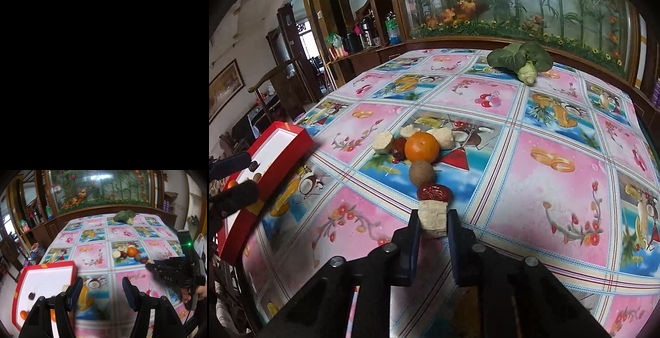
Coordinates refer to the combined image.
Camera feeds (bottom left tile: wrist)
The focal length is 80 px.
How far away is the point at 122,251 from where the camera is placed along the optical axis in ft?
0.87

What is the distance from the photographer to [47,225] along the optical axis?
3.543 feet

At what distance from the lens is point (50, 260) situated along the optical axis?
0.28 metres

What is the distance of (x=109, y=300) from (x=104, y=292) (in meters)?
0.03

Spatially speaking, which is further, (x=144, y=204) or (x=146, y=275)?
(x=144, y=204)

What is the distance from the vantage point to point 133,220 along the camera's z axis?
479 millimetres

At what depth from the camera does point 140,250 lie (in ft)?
0.91

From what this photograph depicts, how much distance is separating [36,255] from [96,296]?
1.70 m

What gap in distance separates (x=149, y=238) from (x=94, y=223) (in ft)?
1.16

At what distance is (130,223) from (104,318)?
46.9 cm

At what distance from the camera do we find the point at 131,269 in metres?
0.22

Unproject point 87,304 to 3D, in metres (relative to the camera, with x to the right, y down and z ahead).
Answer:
(-0.036, 0.112, 0.163)

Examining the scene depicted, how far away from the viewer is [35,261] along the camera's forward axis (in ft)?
2.28

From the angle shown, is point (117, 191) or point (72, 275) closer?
point (72, 275)

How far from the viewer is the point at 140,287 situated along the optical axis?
17.9 cm

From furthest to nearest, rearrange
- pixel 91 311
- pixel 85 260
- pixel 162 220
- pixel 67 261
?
pixel 162 220 > pixel 85 260 > pixel 67 261 > pixel 91 311

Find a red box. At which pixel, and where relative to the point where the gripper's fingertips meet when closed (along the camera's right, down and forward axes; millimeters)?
(73, 272), offset (-75, 4, 65)

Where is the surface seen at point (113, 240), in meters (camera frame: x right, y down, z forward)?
(0.046, -0.075, 0.334)
